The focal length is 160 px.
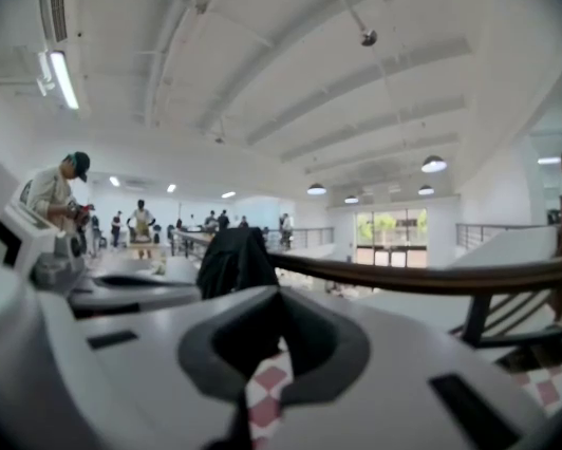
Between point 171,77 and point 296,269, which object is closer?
point 296,269

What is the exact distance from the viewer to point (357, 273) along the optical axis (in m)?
0.457

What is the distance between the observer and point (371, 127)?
2911 millimetres

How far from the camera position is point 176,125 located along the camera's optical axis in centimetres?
278.6

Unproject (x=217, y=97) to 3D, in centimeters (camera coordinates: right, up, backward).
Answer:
(-116.0, 229.8, -224.8)

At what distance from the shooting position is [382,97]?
2111mm

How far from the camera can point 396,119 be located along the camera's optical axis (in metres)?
2.510

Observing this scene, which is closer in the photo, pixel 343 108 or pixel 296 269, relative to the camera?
pixel 296 269

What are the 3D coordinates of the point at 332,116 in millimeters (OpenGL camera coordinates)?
(1114, 2290, -2875)

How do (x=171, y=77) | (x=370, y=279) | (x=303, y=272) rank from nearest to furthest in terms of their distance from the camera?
(x=370, y=279), (x=303, y=272), (x=171, y=77)

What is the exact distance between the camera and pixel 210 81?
1850mm

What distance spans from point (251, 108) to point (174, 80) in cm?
153.7

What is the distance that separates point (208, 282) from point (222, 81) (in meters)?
2.914

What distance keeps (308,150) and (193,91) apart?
311.6 cm

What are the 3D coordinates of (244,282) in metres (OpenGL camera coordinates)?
(-0.114, -0.183, -0.486)

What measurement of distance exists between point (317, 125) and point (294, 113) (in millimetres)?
685

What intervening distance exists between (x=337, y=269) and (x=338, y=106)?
131.24 inches

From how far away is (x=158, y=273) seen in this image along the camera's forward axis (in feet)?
3.363

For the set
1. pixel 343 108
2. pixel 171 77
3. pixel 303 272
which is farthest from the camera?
pixel 343 108

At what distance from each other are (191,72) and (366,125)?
358.9cm

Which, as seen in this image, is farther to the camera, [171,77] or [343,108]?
[343,108]

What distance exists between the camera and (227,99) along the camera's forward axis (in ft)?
7.283

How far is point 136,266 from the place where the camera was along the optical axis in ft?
3.639
